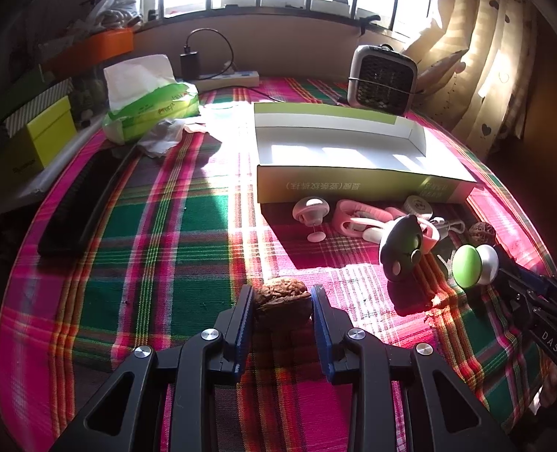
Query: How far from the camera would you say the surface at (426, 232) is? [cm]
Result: Approx. 15.5 cm
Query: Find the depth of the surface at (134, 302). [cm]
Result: Approx. 11.7 cm
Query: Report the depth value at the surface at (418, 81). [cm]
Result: Approx. 44.4 cm
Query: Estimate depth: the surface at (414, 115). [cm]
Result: Approx. 42.4 cm
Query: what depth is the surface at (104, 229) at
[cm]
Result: Approx. 15.3 cm
